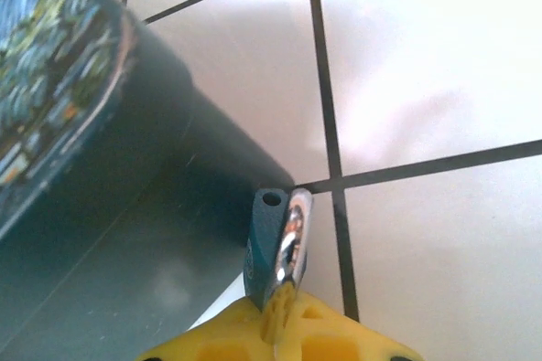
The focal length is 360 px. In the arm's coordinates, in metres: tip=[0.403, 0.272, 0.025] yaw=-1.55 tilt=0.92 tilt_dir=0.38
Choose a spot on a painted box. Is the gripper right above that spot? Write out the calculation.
Painted box: at (56, 119)
Going straight down, the gripper lands at: (293, 320)
Offset right in the image ≈ -0.004 m
Offset up in the image ≈ 0.026 m
Image right, in the arm's axes = (cos(yaw), sin(yaw)) = (cos(-1.55), sin(-1.55)) = (0.021, -1.000)
Image up, in the arm's axes = (-sin(yaw), cos(yaw)) = (1.000, 0.021)
Move = offset right × image right + offset up × image up = -0.004 × (0.021, -1.000) + 0.026 × (1.000, 0.021) = (0.026, 0.005) m
New position = tip + move = (0.403, 0.272) + (0.026, 0.005) = (0.429, 0.277) m
Distance to move = √(0.026² + 0.005²) = 0.026 m
Lined up (within 0.02 m)? 0.026 ≥ 0.02, so no
